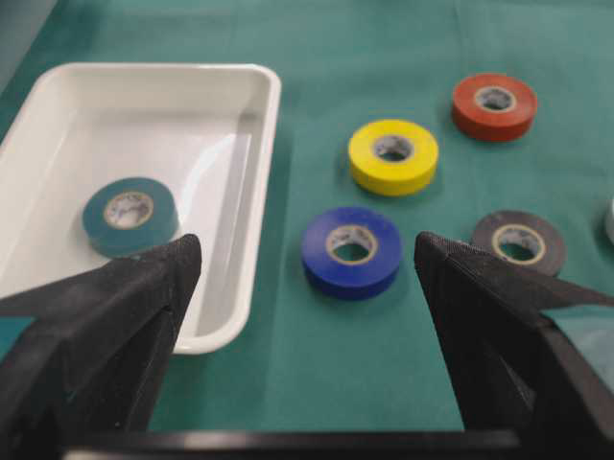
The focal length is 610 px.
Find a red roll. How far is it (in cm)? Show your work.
Position in the image: (493, 104)
Endpoints: (453, 107), (536, 107)
Apparent size = 536 − 453 = 83 px
Actual size ≈ 7.3 cm
Depth = focal length × actual size ÷ apparent size = 610 × 7.3 ÷ 83 = 53.7 cm
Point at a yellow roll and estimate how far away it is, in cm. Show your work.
Position in the image: (393, 152)
Endpoints: (349, 157), (436, 157)
Apparent size = 436 − 349 = 87 px
Actual size ≈ 7.2 cm
Depth = focal length × actual size ÷ apparent size = 610 × 7.2 ÷ 87 = 50.5 cm
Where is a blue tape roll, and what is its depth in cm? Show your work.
Position in the image: (340, 278)
Endpoints: (302, 253), (401, 253)
Apparent size = 401 − 302 = 99 px
Actual size ≈ 7.2 cm
Depth = focal length × actual size ÷ apparent size = 610 × 7.2 ÷ 99 = 44.4 cm
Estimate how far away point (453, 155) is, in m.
0.53
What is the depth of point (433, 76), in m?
0.60
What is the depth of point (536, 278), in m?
0.12
